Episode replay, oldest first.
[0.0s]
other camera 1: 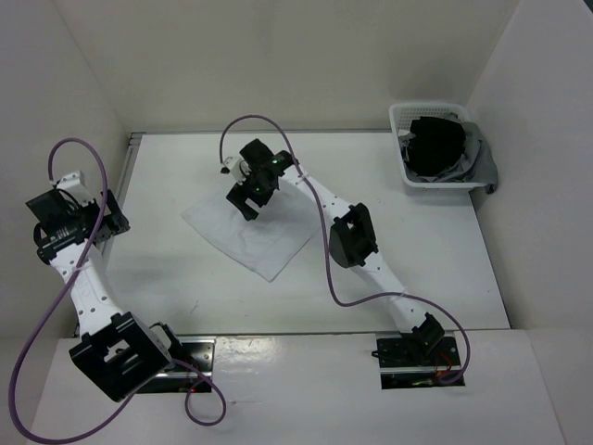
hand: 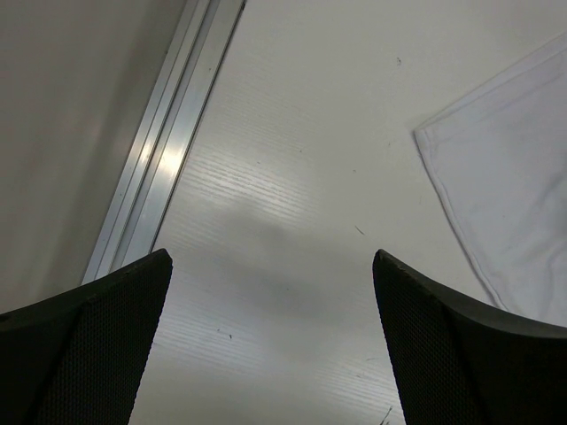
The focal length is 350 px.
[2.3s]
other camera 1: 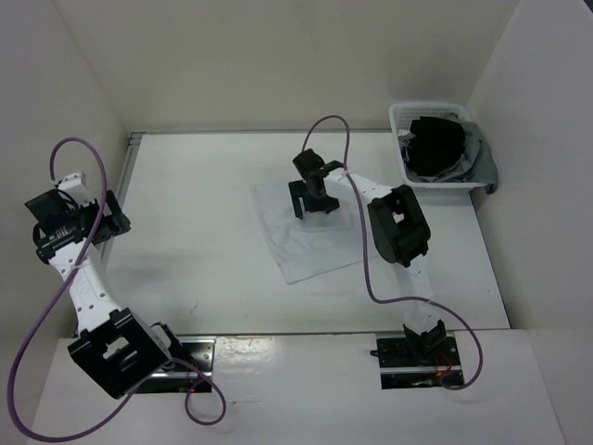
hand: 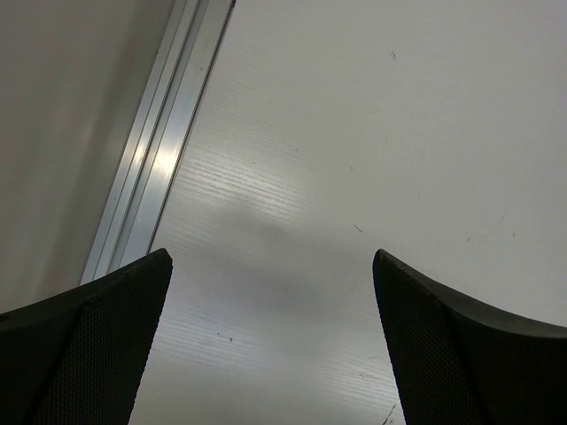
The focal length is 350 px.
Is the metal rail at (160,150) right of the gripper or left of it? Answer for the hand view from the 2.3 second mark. left
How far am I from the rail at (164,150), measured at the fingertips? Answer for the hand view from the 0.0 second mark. ~8.1 inches
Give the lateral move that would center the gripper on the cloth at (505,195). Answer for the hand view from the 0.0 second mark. right: 9.1 inches
